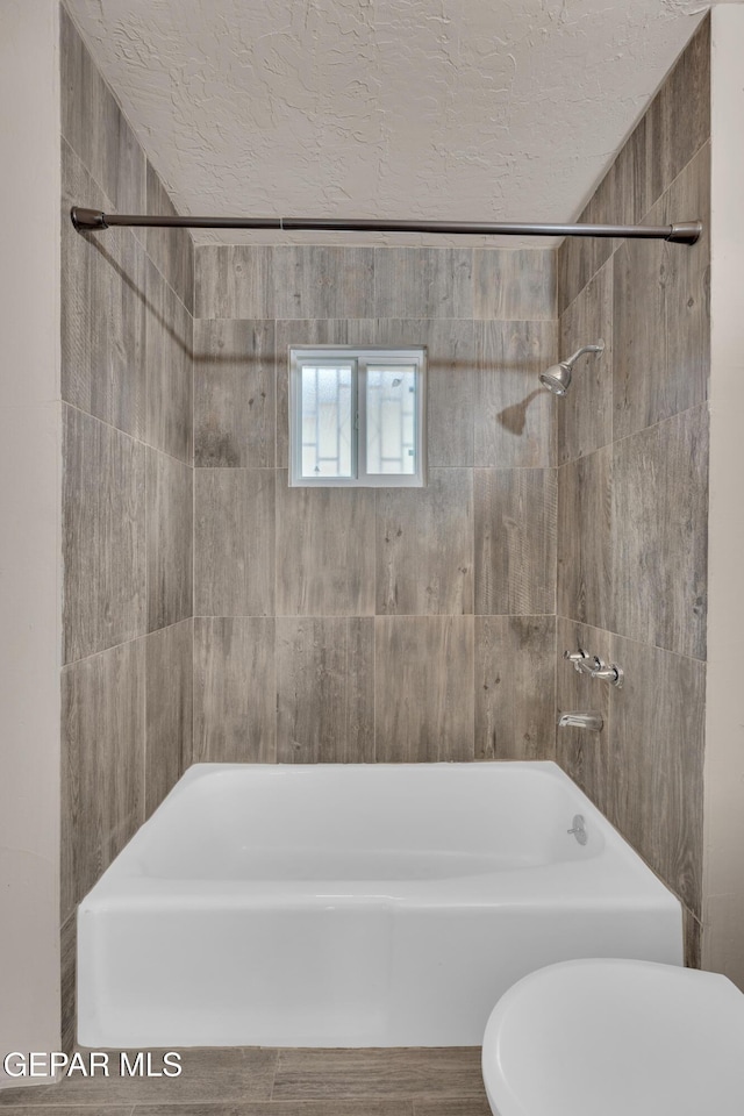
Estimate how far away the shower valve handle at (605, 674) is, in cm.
179.2
